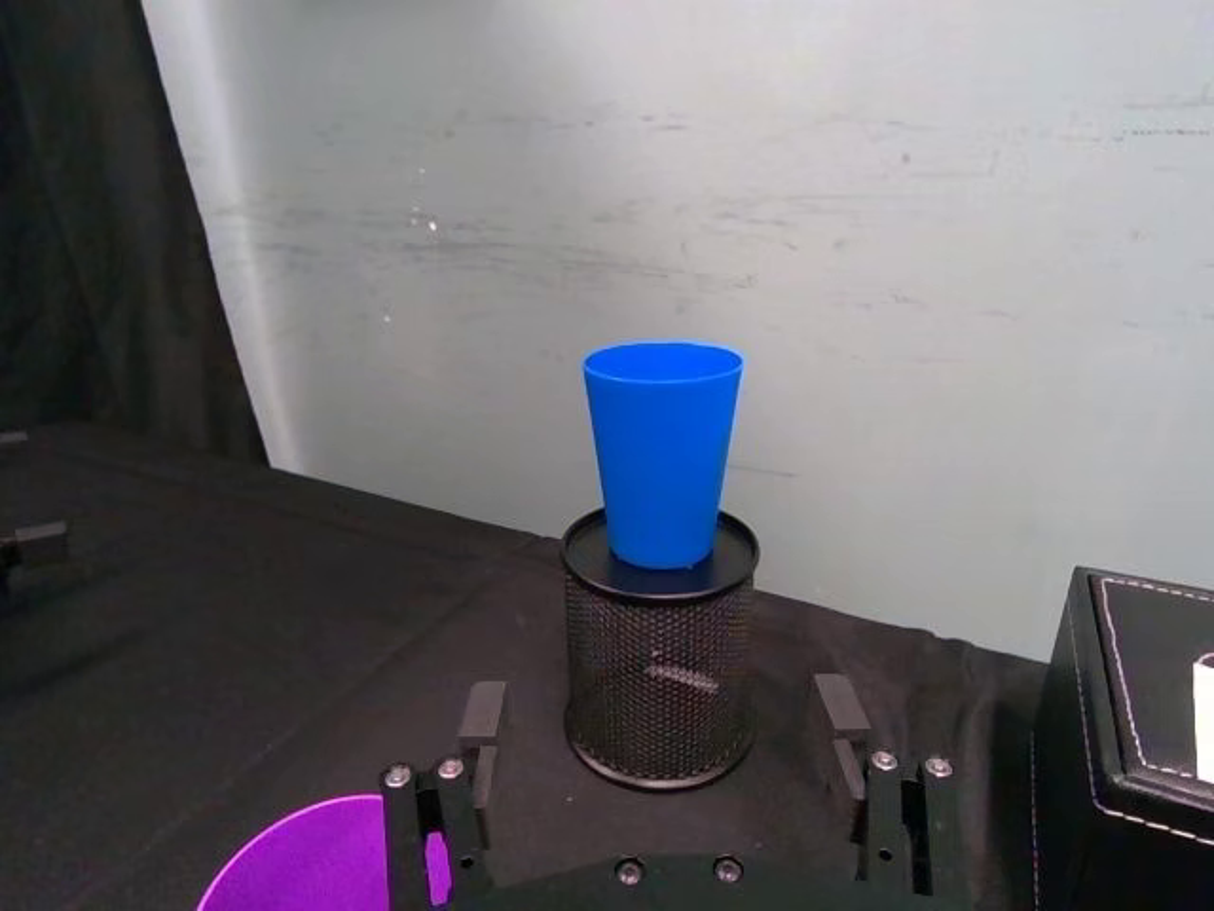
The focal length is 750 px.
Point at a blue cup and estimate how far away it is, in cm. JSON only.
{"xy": [664, 397], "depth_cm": 26.5}
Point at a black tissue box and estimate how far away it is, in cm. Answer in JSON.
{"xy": [1123, 807], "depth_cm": 19.7}
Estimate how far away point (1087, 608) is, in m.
0.273
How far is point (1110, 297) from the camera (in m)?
0.576
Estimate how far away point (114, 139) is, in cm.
82.1
